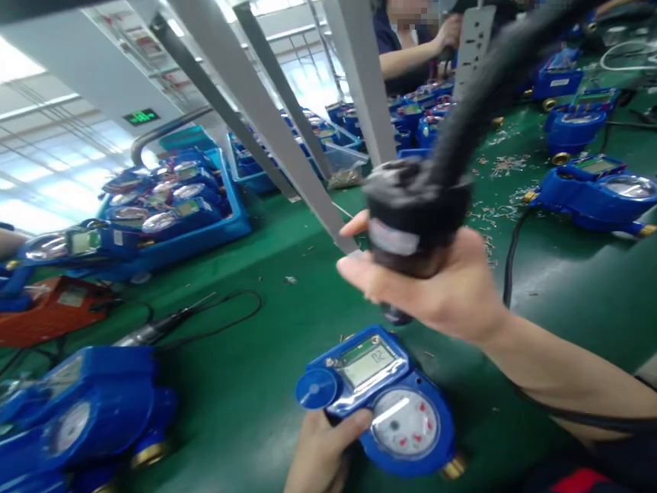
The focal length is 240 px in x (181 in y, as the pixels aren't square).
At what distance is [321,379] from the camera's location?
0.731 ft

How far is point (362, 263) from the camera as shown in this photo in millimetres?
119

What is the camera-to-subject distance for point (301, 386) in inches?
8.83

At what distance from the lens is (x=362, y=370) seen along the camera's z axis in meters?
0.229

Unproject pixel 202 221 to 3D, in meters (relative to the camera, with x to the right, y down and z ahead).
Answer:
(-0.255, -0.068, 0.565)

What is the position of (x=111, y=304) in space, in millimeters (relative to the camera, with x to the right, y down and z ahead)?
(-422, 155, 576)

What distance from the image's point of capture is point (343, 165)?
25.43 inches

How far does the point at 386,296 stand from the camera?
10.8cm

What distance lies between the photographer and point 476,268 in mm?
117

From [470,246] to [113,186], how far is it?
34.97 inches

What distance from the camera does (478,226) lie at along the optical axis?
0.417 meters

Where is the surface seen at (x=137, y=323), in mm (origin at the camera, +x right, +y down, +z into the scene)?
(-338, 186, 513)

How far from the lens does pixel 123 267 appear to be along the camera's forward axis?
586 millimetres

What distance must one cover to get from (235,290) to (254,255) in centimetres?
11.2
